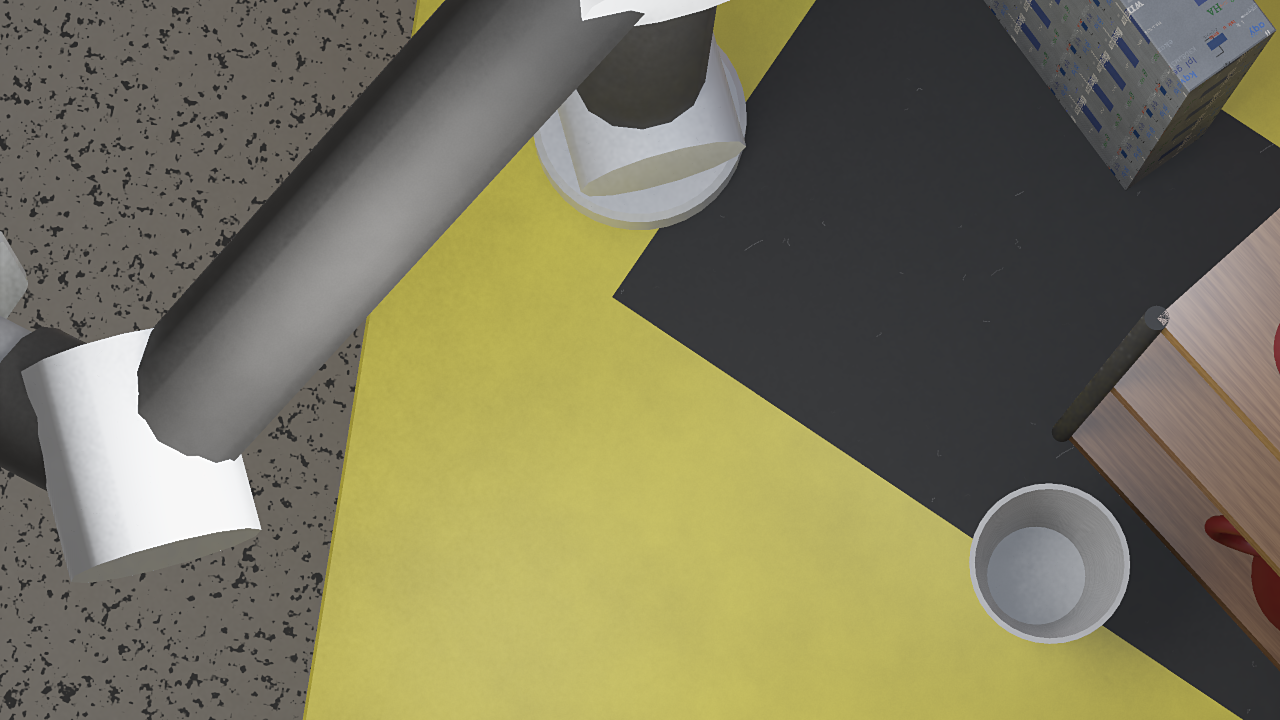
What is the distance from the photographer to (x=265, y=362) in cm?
185.5

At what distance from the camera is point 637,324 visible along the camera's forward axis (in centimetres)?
229.8

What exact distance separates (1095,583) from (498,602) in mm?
335

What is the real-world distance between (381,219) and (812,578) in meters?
0.538

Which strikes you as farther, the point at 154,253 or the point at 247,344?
the point at 154,253

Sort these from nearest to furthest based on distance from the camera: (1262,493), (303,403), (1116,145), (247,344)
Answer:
(247,344) → (1262,493) → (1116,145) → (303,403)

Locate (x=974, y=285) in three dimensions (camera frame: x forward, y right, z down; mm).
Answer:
(2300, 191, -42)

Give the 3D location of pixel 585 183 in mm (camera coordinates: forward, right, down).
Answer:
(2167, -29, -95)

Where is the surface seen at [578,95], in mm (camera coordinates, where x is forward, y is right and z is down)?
(2158, -33, -142)

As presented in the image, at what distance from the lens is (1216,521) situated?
7.176 ft

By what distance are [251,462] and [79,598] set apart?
166mm

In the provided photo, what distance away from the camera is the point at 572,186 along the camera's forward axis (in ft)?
7.458

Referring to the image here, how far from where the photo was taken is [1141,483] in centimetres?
226.7

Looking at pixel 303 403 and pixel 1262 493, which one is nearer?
pixel 1262 493

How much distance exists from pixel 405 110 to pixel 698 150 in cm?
37.8

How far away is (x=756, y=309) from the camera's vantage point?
7.541 ft

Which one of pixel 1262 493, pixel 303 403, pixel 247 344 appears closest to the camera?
pixel 247 344

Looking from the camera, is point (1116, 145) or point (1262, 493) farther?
point (1116, 145)

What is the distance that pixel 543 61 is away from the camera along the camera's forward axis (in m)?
1.786

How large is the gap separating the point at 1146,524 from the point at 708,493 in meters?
0.248

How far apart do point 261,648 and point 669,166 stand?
983mm

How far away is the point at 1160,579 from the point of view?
7.469ft

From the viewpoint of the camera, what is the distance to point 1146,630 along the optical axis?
2.273 metres
